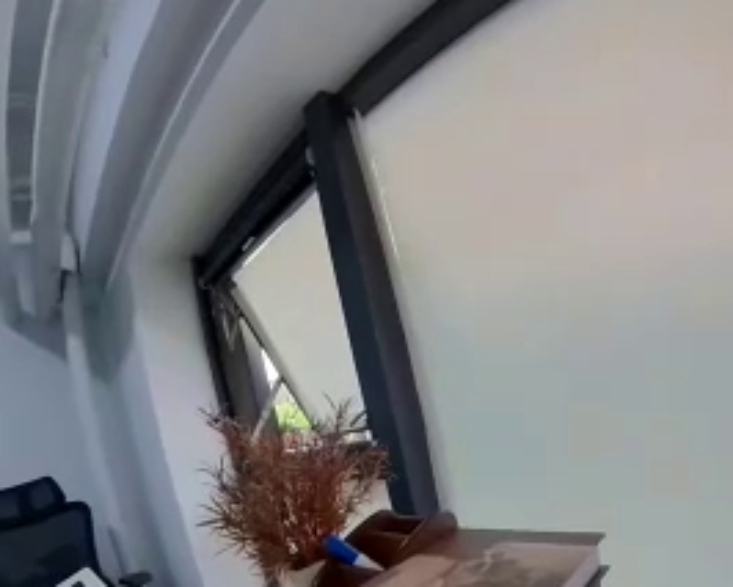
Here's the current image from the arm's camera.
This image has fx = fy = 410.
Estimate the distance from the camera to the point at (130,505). Around 175.5 centimetres
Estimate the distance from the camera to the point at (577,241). Around 69.1 centimetres
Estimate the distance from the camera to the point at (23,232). Around 188.9 centimetres
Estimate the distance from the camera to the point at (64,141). Around 113.1 centimetres
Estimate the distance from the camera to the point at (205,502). Around 135.2 centimetres
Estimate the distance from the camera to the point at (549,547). Around 27.6 centimetres
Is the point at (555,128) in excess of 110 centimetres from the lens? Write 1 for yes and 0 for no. 0
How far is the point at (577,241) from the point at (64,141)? Around 133.5 centimetres
